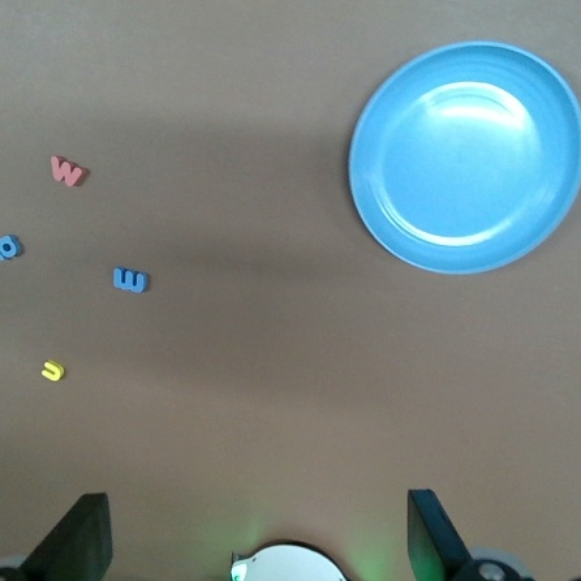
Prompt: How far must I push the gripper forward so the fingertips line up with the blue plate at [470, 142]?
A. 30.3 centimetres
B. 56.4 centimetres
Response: A

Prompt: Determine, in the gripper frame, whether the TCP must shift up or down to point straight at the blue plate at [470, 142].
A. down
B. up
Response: B

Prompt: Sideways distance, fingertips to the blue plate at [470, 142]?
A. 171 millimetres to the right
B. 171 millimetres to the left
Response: A

